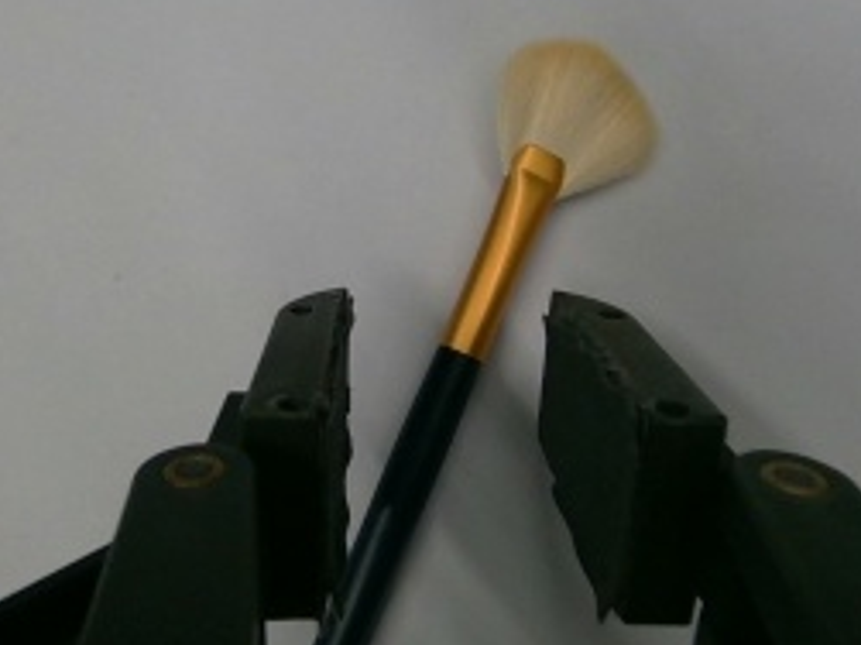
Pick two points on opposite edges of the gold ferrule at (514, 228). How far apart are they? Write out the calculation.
True span ≈ 3.4 cm
Endpoints: (466, 350), (545, 153)
Apparent span = √((545 − 466)² + (350 − 153)²) = 212 px
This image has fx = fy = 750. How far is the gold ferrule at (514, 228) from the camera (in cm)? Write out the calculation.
Depth = focal length × true span / apparent span = 750 × 3.4 / 212 = 12.0 cm
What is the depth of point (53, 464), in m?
0.13
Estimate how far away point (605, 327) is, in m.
0.09
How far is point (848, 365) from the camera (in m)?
0.11
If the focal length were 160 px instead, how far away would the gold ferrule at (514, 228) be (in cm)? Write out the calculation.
Depth = focal length × true span / apparent span = 160 × 3.4 / 212 = 2.6 cm
